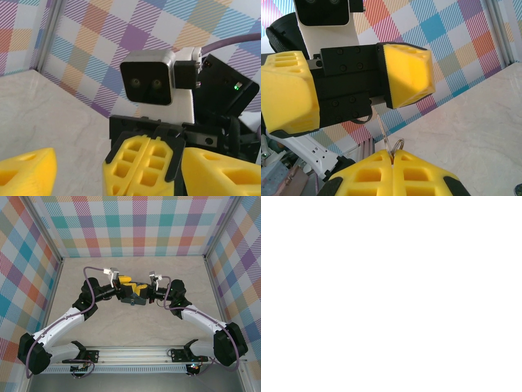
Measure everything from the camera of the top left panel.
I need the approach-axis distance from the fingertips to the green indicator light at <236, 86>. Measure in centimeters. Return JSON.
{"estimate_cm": 11.8}
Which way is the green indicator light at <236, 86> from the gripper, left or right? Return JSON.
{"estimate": "right"}
